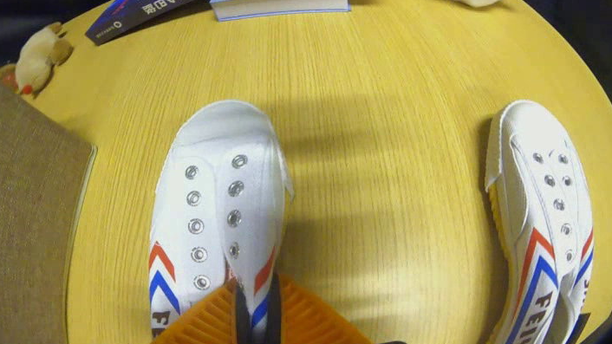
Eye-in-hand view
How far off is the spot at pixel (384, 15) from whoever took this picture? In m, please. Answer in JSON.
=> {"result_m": 0.272}
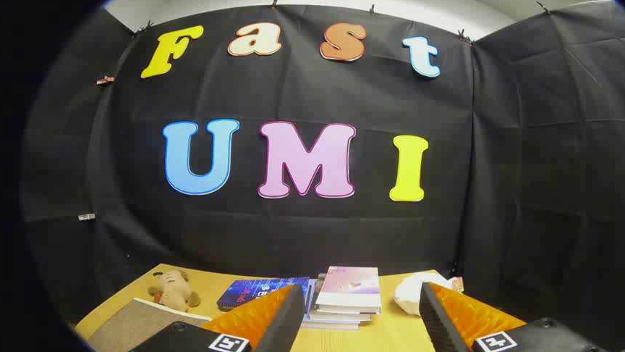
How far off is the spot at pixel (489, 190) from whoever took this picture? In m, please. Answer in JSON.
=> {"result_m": 0.810}
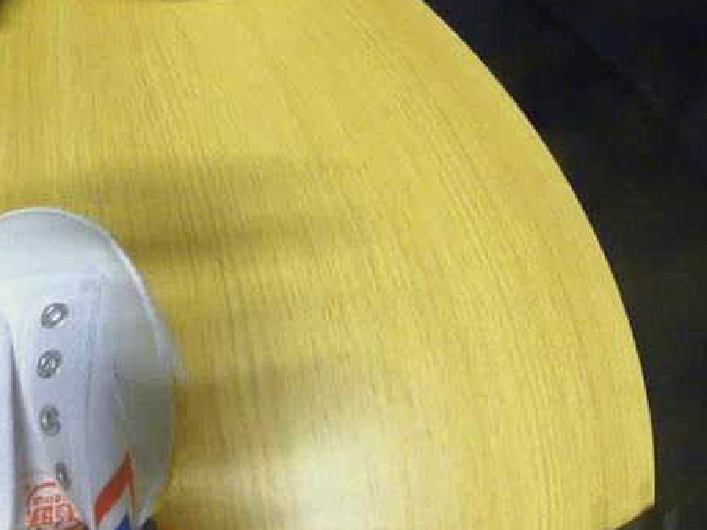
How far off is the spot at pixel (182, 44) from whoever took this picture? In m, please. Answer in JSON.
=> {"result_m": 0.289}
